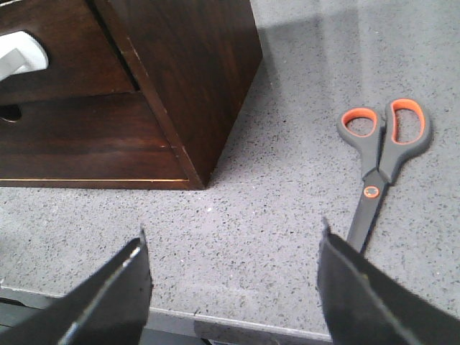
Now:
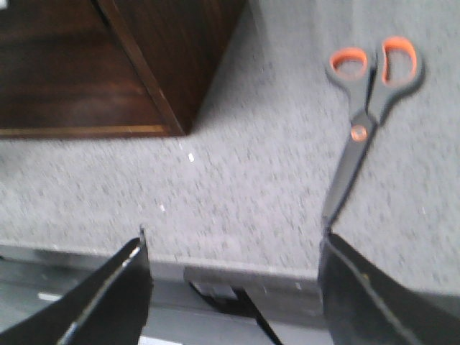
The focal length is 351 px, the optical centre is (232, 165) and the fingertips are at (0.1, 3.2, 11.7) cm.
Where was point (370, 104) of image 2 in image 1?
[382, 163]
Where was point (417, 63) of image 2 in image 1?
[425, 124]
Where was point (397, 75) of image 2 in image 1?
[407, 134]
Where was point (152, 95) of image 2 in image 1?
[173, 148]
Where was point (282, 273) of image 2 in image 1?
[300, 332]
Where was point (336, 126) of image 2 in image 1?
[349, 183]
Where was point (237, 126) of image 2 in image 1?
[253, 180]
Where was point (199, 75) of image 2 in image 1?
[217, 130]
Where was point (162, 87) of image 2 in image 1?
[184, 142]
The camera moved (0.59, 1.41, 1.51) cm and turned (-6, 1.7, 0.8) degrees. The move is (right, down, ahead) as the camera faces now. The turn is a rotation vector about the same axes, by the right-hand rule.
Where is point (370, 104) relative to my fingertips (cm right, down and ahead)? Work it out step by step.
In image 1: (382, 163)
Lens distortion: small
Without the rotation = (382, 163) rotated by (6, -1.7, -0.8) degrees = (370, 124)
Shift in y = 124 - 104 = 20 px
Pixels from centre = 124 - 165 = -41 px
Depth = (focal length × move down - pixels from centre × move ahead) / shift = (351 × 1.41 - (-41) × 1.51) / 20 = (494.91 - (-61.91)) / 20 = 556.82 / 20 = 27.8 cm
Right of the camera ≈ 10.9 cm
Down from the camera ≈ -4.7 cm
Offset = (right, down, depth) - fingertips = (10.9, -4.7, 27.8) - (0.1, 3.2, 11.7) = (10.8, -7.9, 16.1) cm
Would the fingertips close on that exact spot? no
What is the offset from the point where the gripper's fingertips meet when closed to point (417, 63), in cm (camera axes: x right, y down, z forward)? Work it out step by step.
In image 1: (425, 124)
Lens distortion: small
Without the rotation = (425, 124) rotated by (6, -1.7, -0.8) degrees = (414, 84)
Shift in y = 84 - 63 = 21 px
Pixels from centre = 84 - 165 = -81 px
Depth = (focal length × move down - pixels from centre × move ahead) / shift = (351 × 1.41 - (-81) × 1.51) / 21 = (494.91 - (-122.31)) / 21 = 617.22 / 21 = 29.4 cm
Right of the camera ≈ 15.3 cm
Down from the camera ≈ -8.4 cm
Offset = (right, down, depth) - fingertips = (15.3, -8.4, 29.4) - (0.1, 3.2, 11.7) = (15.2, -11.6, 17.7) cm
Would the fingertips close on that exact spot? no
